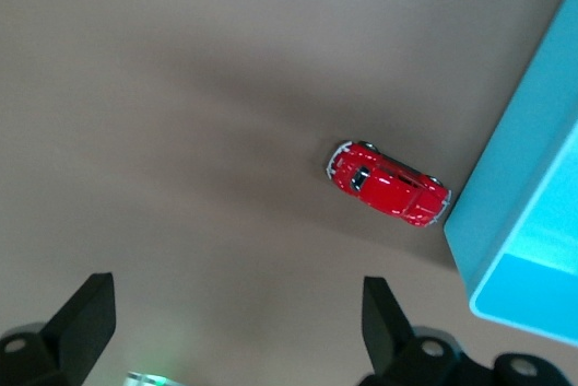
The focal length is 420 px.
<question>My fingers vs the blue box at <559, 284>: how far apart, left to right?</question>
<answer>right 284 millimeters</answer>
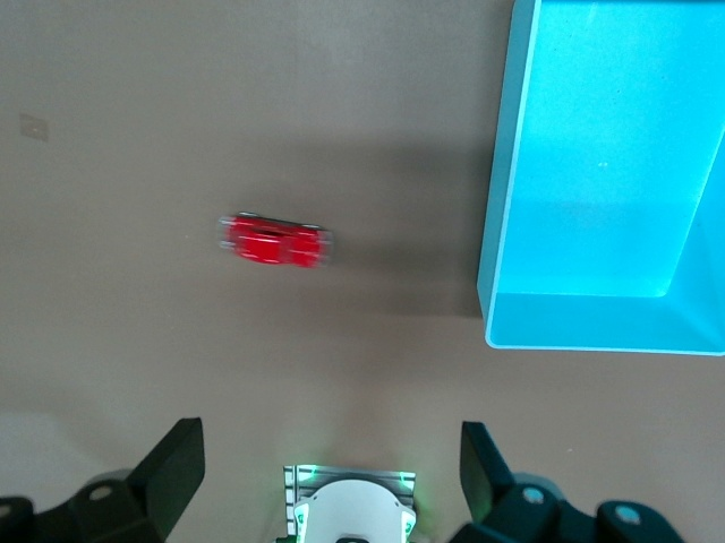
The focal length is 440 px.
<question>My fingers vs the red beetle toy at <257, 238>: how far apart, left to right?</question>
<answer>left 102 millimeters</answer>
